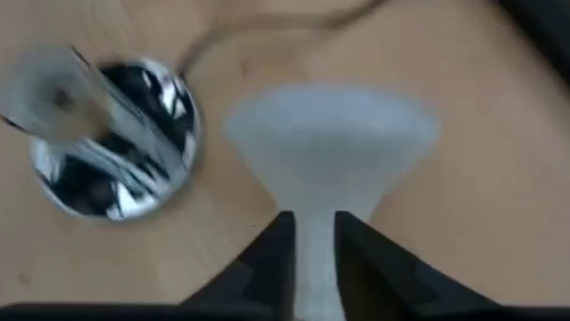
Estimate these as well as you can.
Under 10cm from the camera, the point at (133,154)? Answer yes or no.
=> No
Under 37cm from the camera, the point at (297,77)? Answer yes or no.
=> Yes
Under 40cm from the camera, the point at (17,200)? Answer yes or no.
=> Yes
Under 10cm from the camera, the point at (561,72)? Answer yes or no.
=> No
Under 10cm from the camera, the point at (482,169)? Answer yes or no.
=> No
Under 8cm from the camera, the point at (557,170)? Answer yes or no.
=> No
